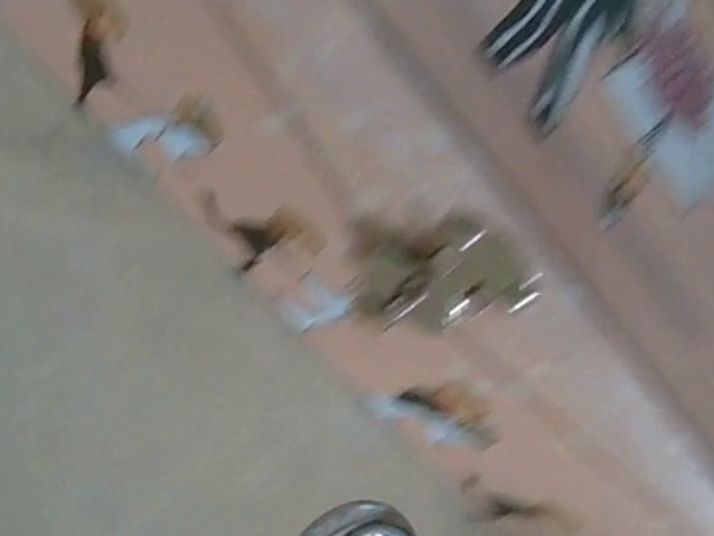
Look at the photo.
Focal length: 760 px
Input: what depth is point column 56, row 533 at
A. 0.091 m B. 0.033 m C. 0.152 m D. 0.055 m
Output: C
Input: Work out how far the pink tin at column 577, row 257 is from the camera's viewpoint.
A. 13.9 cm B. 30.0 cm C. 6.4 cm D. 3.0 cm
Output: A
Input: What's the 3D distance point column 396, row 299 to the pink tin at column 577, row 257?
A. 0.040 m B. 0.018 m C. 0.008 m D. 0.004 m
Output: A
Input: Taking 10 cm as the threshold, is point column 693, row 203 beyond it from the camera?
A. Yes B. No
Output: A
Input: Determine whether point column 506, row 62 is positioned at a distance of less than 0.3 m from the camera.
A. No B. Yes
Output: B
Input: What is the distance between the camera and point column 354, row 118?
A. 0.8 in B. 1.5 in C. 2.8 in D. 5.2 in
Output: D
